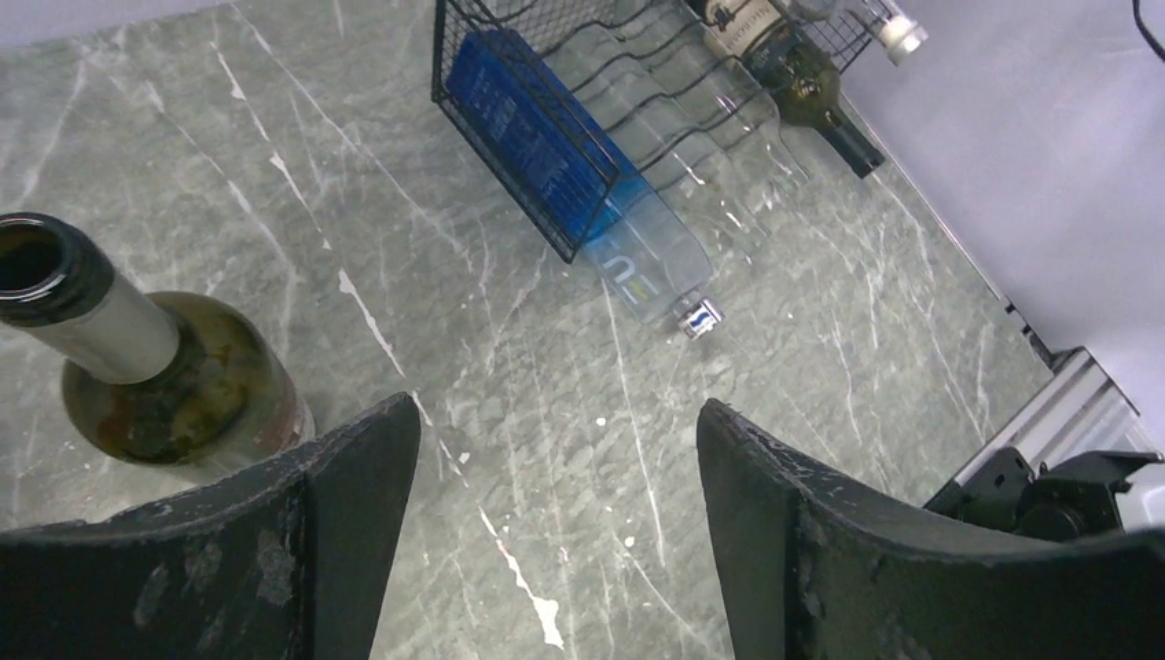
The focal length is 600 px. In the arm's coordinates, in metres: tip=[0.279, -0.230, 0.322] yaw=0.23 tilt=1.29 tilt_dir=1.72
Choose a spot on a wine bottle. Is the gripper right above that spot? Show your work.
Wine bottle: pixel (183, 402)
Going straight down, the gripper lands at: (451, 514)
Error right in the image ≈ -0.121 m
Error up in the image ≈ 0.020 m
Image right, in the arm's axes = (cos(yaw), sin(yaw)) = (cos(0.23), sin(0.23)) = (0.974, 0.228)
Image up, in the arm's axes = (-sin(yaw), cos(yaw)) = (-0.228, 0.974)
Move = error right × image right + error up × image up = -0.121 × (0.974, 0.228) + 0.020 × (-0.228, 0.974) = (-0.122, -0.008) m
Goal = tip + move = (0.279, -0.230) + (-0.122, -0.008) = (0.157, -0.238) m
Length of the move = √((-0.122)² + (-0.008)²) = 0.122 m
Lined up (within 0.02 m)? 0.122 ≥ 0.02, so no
